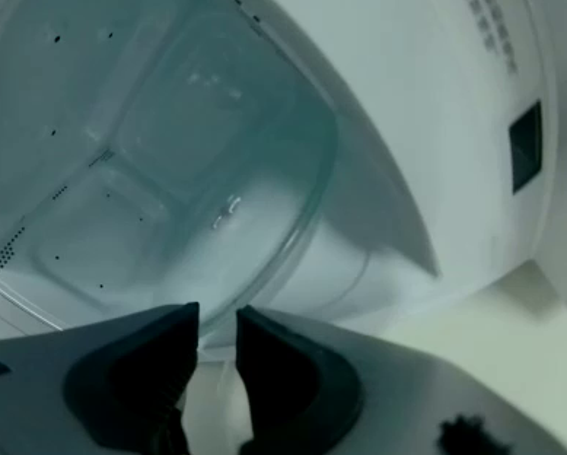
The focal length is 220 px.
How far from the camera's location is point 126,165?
0.902 ft

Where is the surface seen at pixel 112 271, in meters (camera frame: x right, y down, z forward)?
(-0.216, 0.067, 0.231)

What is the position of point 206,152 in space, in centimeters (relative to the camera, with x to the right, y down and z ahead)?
(-10.6, -10.6, 28.4)

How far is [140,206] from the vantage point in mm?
296

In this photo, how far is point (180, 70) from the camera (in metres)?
0.195

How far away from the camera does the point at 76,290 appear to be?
0.580ft

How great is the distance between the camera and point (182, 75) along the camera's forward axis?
0.199 m

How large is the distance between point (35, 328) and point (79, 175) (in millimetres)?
198

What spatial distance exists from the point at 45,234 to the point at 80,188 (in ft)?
0.267

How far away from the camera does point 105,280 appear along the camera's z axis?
8.60 inches

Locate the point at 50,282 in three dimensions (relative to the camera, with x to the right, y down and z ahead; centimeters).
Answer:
(-23.4, 7.0, 14.7)

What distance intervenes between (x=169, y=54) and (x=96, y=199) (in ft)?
0.721

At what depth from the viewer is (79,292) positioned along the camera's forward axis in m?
0.179

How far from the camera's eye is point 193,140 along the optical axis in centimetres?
27.0

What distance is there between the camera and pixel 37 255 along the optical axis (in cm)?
14.2
